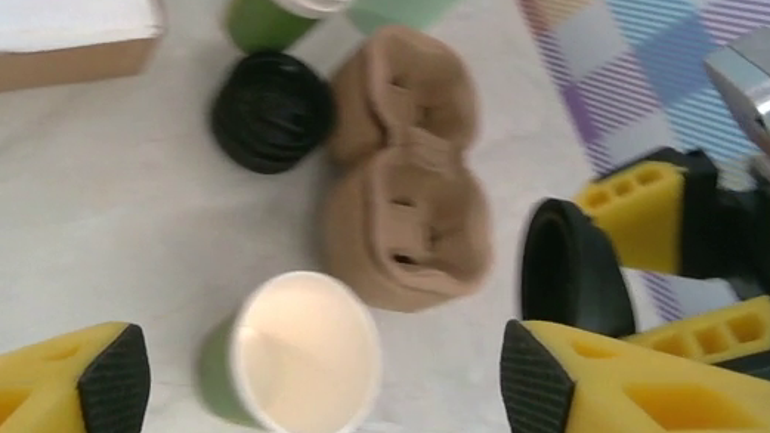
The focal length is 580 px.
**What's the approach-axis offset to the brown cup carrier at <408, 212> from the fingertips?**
31.1 centimeters

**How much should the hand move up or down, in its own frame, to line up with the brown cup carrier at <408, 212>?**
Down by 18.1 centimeters

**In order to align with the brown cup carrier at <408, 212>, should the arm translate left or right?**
Right

